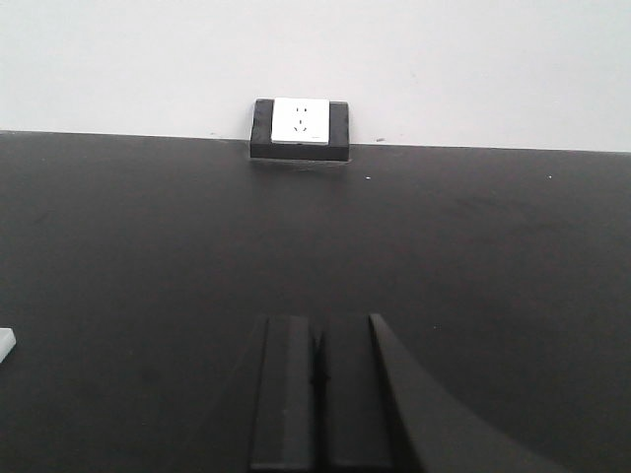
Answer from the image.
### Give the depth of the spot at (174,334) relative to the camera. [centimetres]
37.0 cm

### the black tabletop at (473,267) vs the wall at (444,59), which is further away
the wall

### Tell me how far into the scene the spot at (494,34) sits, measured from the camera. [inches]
28.9 in

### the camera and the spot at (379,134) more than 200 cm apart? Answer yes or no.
no

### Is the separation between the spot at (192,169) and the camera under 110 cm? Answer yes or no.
yes

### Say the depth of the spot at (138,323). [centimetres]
38.0 cm

